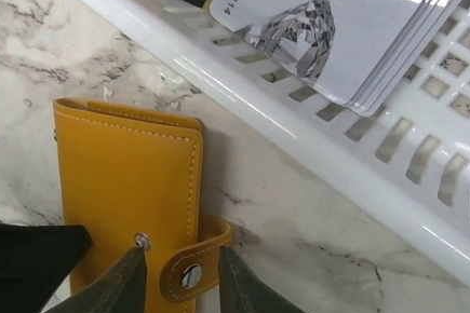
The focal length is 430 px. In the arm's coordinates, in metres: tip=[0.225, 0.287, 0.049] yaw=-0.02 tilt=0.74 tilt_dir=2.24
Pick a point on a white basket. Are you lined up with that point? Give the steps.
White basket: at (441, 165)
Where the gripper would land if lowered straight down: (197, 244)
Offset right in the picture ≈ 0.074 m
Offset up in the picture ≈ 0.034 m
Picture right, in the arm's axes = (cos(yaw), sin(yaw)) = (cos(-0.02), sin(-0.02)) = (1.000, -0.020)
Picture up, in the arm's axes = (-sin(yaw), cos(yaw)) = (0.020, 1.000)
Move = offset right * picture right + offset up * picture up = 0.074 * (1.000, -0.020) + 0.034 * (0.020, 1.000) = (0.075, 0.033) m
Goal = tip + move = (0.225, 0.287) + (0.075, 0.033) = (0.300, 0.320) m
Length of the move = sqrt(0.075^2 + 0.033^2) = 0.082 m
Lined up (within 0.02 m)? 0.082 >= 0.02, so no
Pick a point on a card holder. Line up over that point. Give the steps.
Card holder: at (129, 160)
Where the gripper would land if lowered straight down: (197, 244)
Offset right in the picture ≈ -0.034 m
Offset up in the picture ≈ 0.027 m
Picture right, in the arm's axes = (cos(yaw), sin(yaw)) = (cos(-0.02), sin(-0.02)) = (1.000, -0.020)
Picture up, in the arm's axes = (-sin(yaw), cos(yaw)) = (0.020, 1.000)
Move = offset right * picture right + offset up * picture up = -0.034 * (1.000, -0.020) + 0.027 * (0.020, 1.000) = (-0.033, 0.028) m
Goal = tip + move = (0.225, 0.287) + (-0.033, 0.028) = (0.192, 0.315) m
Length of the move = sqrt((-0.033)^2 + 0.028^2) = 0.043 m
Already lined up (within 0.02 m)? 0.043 >= 0.02, so no
